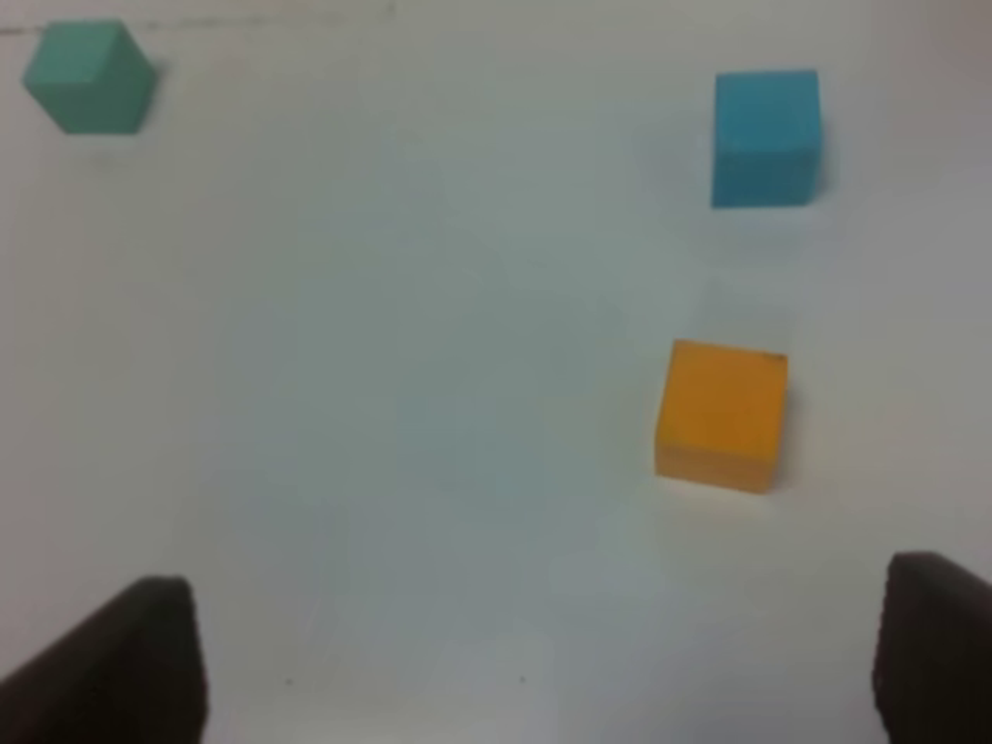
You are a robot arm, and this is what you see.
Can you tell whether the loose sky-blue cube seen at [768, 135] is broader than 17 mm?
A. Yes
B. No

A.

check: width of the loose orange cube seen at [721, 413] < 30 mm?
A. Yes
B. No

B.

